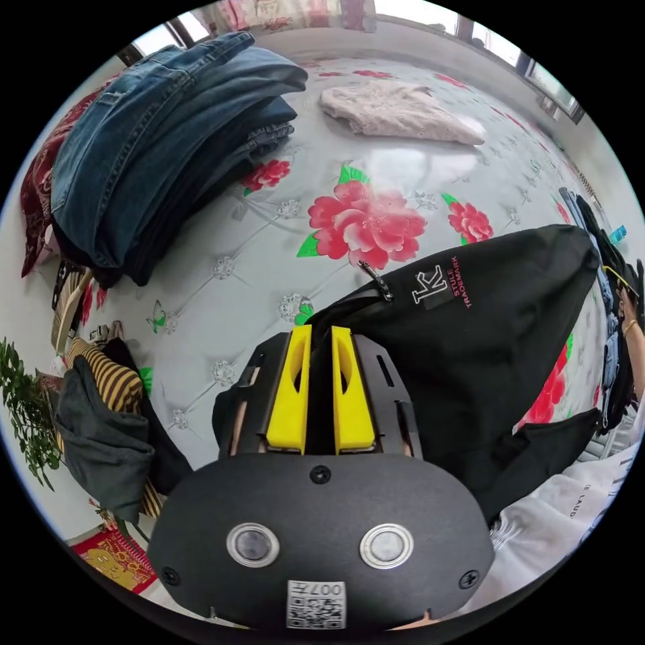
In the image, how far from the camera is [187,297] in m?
0.236

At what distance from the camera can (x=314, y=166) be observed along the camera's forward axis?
0.234m

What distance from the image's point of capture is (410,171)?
222mm

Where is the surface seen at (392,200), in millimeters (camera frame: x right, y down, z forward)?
(98, -183, 223)

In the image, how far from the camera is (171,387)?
23.0 cm

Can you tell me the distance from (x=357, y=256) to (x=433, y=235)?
11.6cm

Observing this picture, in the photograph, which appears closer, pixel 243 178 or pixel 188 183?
pixel 188 183

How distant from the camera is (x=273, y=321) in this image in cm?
22.4

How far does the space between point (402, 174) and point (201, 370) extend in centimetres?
42.3

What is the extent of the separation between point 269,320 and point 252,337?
3.1 centimetres

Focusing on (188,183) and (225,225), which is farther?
(225,225)

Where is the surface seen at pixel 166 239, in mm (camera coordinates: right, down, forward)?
(-248, -141, 216)

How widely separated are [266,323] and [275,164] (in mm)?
270

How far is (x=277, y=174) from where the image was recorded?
0.783ft

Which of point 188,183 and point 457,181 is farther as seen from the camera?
point 457,181

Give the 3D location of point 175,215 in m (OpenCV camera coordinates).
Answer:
(-0.217, -0.166, 0.195)

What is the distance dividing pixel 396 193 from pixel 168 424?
1.686 ft

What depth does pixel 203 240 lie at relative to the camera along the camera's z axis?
240 mm

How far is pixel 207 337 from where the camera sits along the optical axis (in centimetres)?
23.0

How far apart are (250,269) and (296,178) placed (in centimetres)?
16.2

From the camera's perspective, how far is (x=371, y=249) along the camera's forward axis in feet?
0.726
